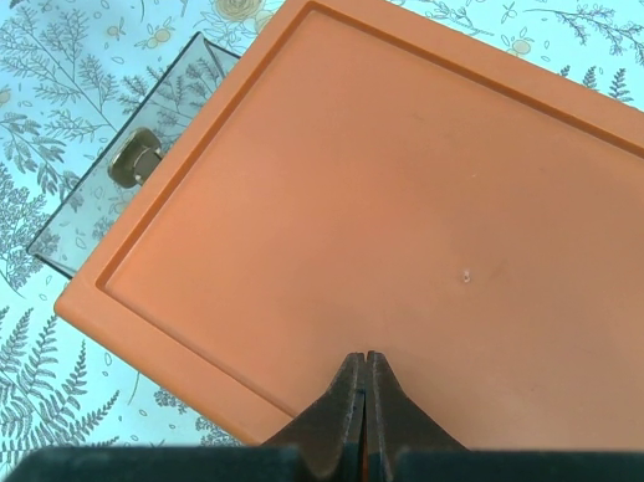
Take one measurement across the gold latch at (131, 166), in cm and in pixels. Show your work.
True size ≈ 3.8 cm
Opposite edges: (118, 184), (154, 135)
Size in pixels = √((154 - 118)² + (184 - 135)²) = 61 px
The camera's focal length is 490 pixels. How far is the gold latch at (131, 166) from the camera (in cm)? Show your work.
Distance = focal length × true size / size in pixels = 490 × 3.8 / 61 = 30.5 cm
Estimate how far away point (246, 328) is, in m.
0.156
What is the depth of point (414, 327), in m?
0.152
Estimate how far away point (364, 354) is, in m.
0.150
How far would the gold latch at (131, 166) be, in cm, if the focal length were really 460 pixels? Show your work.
Distance = focal length × true size / size in pixels = 460 × 3.8 / 61 = 28.7 cm
